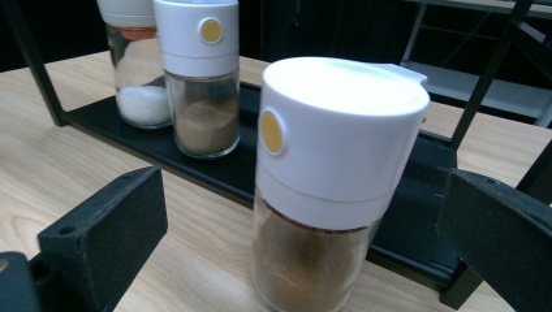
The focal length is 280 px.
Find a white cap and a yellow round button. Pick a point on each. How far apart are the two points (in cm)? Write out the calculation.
White cap: pixel (344, 107), depth ≈ 8.3 cm
Yellow round button: pixel (271, 129), depth ≈ 9.7 cm
Difference across the image ≈ 2.2 cm
Depth difference = 9.7 - 8.3 = 1.4 cm
Straight-line distance = √(difference across the image² + depth difference²) = √(2.2² + 1.4²) = 2.6 cm
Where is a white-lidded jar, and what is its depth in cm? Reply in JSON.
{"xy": [198, 26], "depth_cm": 18.6}
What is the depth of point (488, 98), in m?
1.53
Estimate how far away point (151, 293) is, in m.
0.16
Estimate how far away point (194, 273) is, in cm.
17.6
